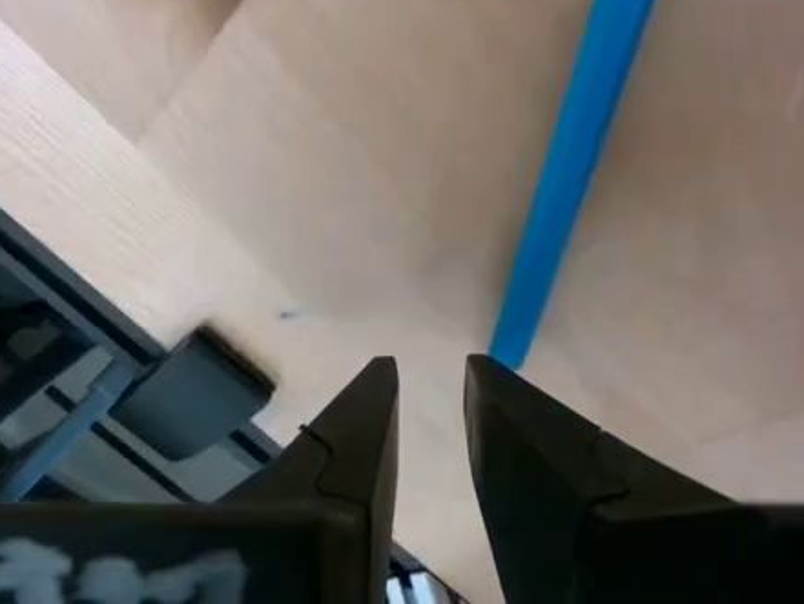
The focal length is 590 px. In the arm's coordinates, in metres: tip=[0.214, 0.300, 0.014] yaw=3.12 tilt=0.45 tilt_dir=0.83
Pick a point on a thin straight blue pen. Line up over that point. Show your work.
Thin straight blue pen: pixel (533, 278)
Where the gripper would land: (447, 320)
Gap right in the picture ≈ 0.015 m
Gap up in the picture ≈ 0.016 m
Picture right, in the arm's axes = (cos(yaw), sin(yaw)) = (cos(3.12), sin(3.12)) = (-1.000, 0.022)
Picture up, in the arm's axes = (-sin(yaw), cos(yaw)) = (-0.022, -1.000)
Move = gap right × picture right + gap up × picture up = 0.015 × (-1.000, 0.022) + 0.016 × (-0.022, -1.000) = (-0.015, -0.016) m
Goal = tip + move = (0.214, 0.300) + (-0.015, -0.016) = (0.199, 0.284) m
Length of the move = √((-0.015)² + (-0.016)²) = 0.022 m
Lined up to begin with (within 0.02 m)? 0.022 ≥ 0.02, so no
